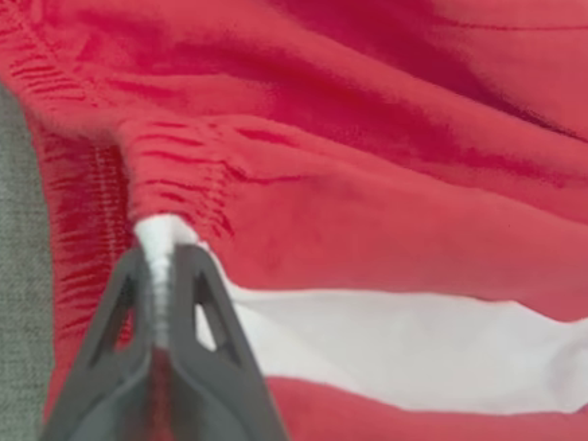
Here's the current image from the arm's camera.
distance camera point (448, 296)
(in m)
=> Somewhere near 0.192 m.
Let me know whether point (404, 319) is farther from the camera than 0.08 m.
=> yes
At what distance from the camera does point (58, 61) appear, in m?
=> Estimated at 0.154 m.
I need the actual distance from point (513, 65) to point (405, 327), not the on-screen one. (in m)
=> Roughly 0.082 m.
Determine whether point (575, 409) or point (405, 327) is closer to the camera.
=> Point (405, 327).
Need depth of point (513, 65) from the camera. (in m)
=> 0.203 m or so.
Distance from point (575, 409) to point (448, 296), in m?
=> Approximately 0.067 m.
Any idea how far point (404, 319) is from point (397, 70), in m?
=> 0.071 m
